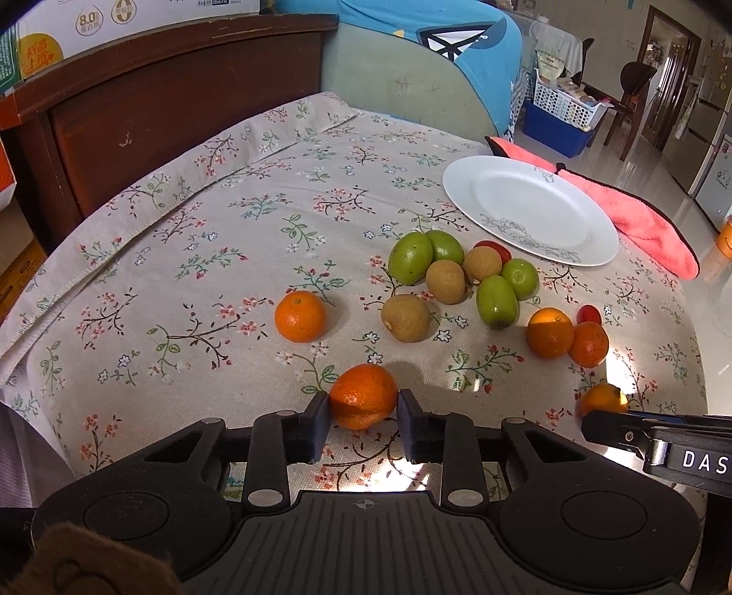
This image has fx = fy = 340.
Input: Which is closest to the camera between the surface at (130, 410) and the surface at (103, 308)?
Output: the surface at (130, 410)
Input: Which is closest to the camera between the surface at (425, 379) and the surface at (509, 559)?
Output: the surface at (509, 559)
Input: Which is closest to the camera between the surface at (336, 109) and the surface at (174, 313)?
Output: the surface at (174, 313)
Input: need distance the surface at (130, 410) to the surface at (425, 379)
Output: 6.7 inches
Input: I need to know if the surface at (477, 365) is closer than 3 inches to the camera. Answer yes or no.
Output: no
